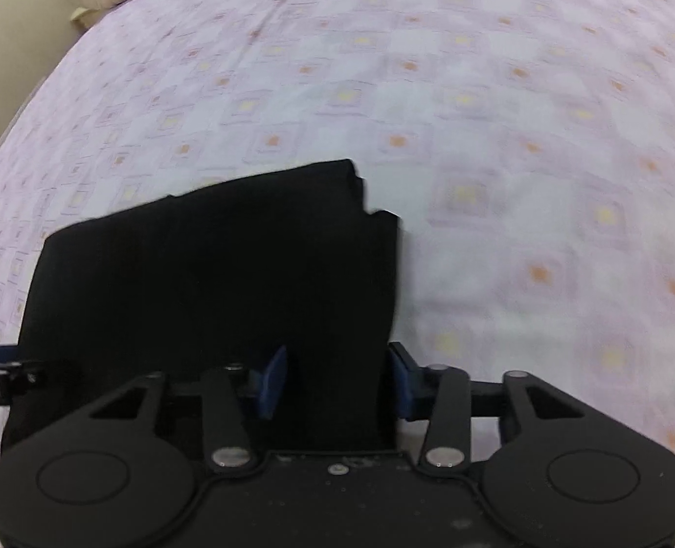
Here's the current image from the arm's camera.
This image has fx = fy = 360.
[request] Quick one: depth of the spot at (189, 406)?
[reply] Approx. 84mm
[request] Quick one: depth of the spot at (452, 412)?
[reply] Approx. 71mm
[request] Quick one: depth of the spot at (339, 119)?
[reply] Approx. 215mm
